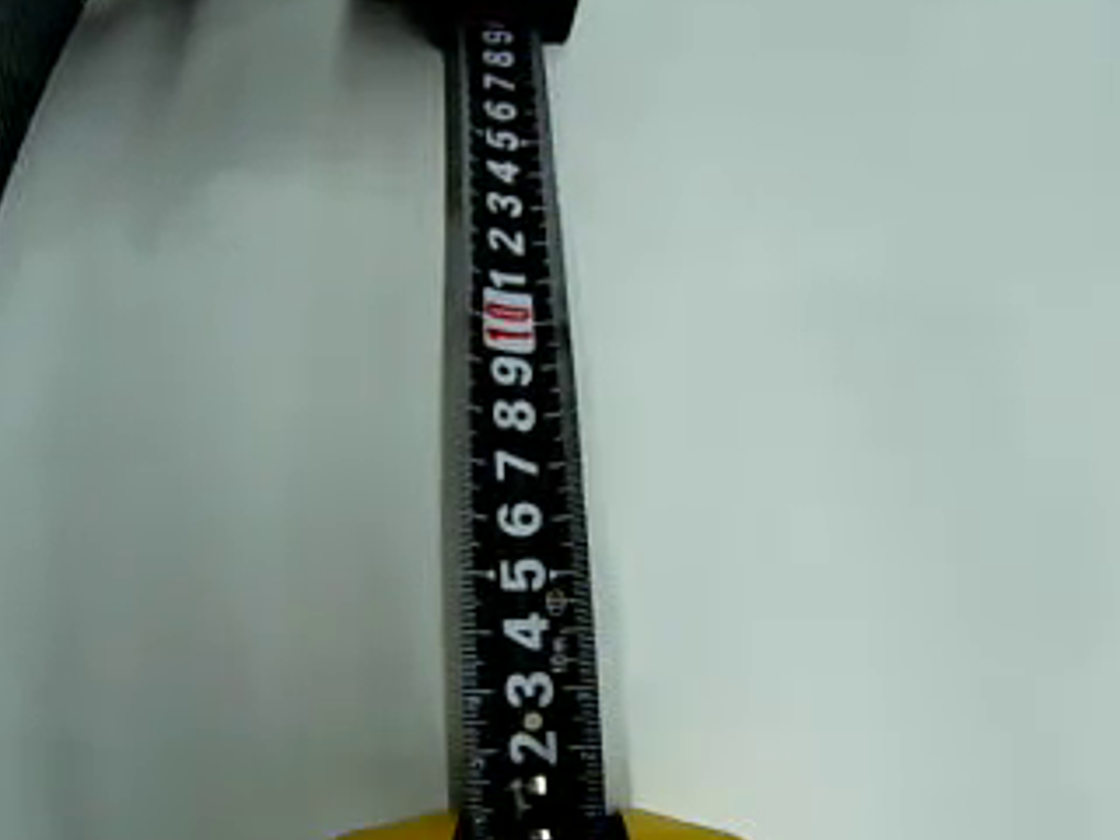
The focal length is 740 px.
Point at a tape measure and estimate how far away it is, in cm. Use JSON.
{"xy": [526, 677], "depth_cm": 11.5}
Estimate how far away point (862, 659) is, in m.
0.134
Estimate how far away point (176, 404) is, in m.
0.154
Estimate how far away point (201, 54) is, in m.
0.191
